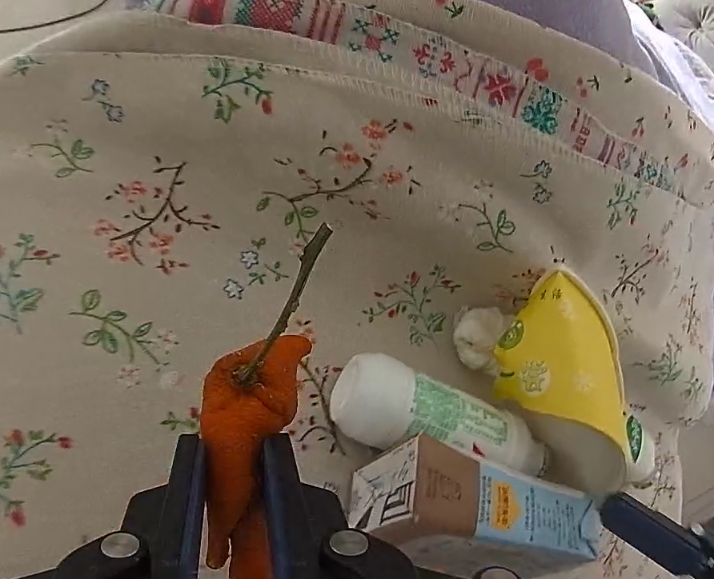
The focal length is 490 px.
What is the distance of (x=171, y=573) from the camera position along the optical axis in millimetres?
67

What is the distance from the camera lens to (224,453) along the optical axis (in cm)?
11.1

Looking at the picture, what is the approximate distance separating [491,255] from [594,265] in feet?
0.25

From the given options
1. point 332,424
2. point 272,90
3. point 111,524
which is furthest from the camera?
point 332,424

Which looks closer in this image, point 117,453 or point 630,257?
point 117,453

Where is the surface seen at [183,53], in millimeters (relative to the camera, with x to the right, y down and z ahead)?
(-65, -98, 176)

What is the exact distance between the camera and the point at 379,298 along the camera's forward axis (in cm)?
24.9

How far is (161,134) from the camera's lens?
19.6 cm

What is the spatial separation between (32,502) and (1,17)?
0.86m

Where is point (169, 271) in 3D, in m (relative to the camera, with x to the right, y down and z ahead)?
(-0.079, -0.008, 0.199)

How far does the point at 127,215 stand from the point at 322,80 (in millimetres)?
103

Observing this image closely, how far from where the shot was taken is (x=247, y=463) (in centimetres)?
11.2

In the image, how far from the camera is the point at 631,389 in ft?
1.03

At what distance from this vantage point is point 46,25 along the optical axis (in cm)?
61.9

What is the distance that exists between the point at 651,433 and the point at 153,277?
384mm

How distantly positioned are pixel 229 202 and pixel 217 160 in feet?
0.07

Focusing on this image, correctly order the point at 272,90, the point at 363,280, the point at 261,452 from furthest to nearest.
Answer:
the point at 363,280
the point at 272,90
the point at 261,452

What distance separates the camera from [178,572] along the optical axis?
6.8 cm

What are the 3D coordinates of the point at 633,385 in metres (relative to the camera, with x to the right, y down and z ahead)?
(0.204, 0.063, 0.310)

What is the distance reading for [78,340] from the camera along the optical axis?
166 mm

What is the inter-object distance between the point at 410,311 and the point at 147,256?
134 millimetres

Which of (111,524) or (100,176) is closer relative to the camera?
(111,524)

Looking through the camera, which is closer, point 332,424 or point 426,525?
point 426,525
